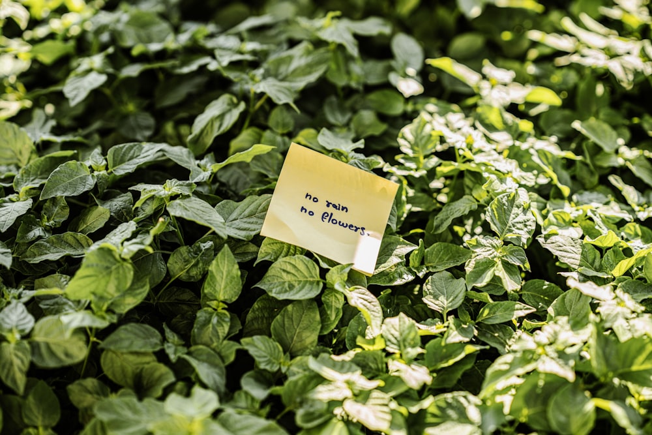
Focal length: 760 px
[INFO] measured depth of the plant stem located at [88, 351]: 44.7 cm.
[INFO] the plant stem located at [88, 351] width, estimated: 0.2 cm.
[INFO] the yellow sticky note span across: 7.8 cm.
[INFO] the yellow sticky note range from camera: 50.9 cm.
